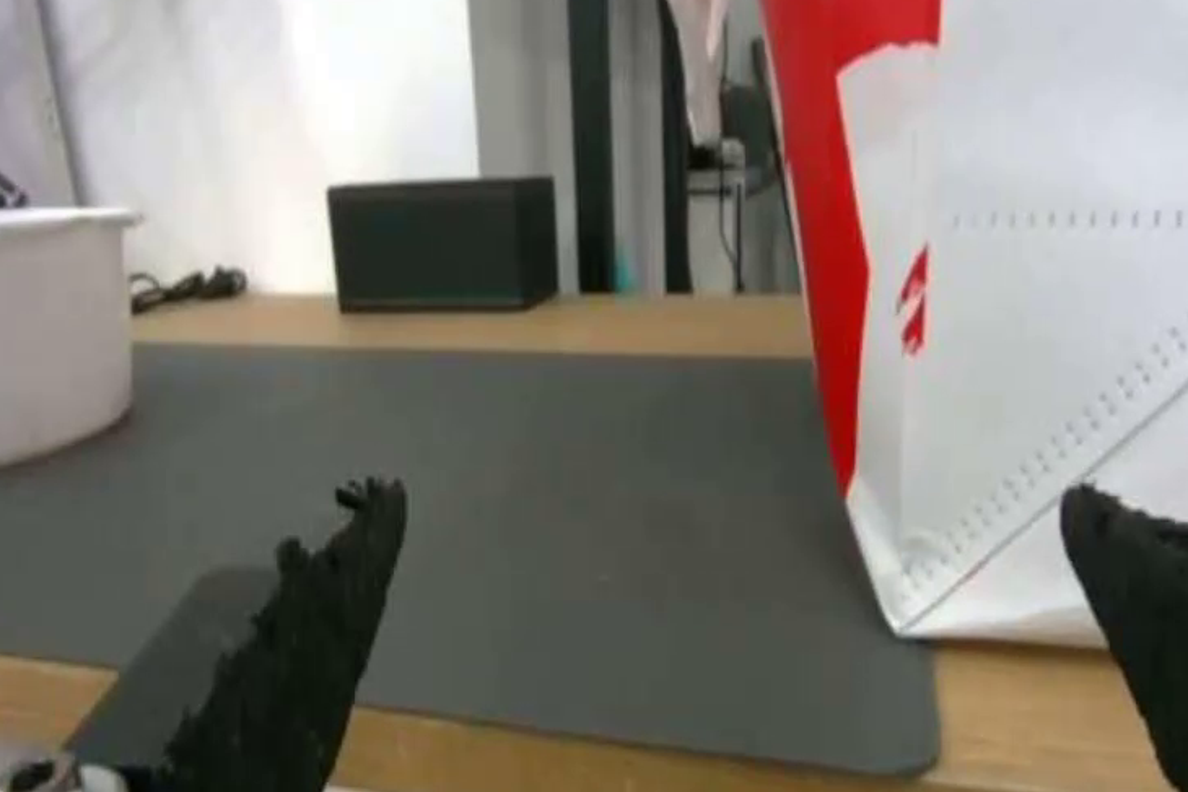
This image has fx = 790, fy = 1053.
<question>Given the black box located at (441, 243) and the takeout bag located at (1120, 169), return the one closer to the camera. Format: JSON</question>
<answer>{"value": "takeout bag"}</answer>
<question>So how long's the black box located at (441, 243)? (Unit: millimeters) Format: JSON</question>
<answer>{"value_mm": 224}</answer>
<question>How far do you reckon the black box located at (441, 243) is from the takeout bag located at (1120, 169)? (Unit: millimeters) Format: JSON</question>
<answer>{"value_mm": 679}</answer>
